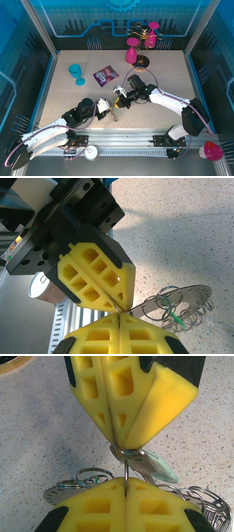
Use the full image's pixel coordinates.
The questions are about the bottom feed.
Along the gripper's own up/down axis, how far is the pale key at pixel (x=161, y=469) from the gripper's pointing line? (Unit: mm) Answer in JSON. Positive means up. Answer: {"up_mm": 12}
How far do the fingertips need to slide left or right to match up with the pale key at pixel (x=161, y=469)? (Unit: mm) Answer in JSON. Use signs: + is left. Answer: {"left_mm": -17}
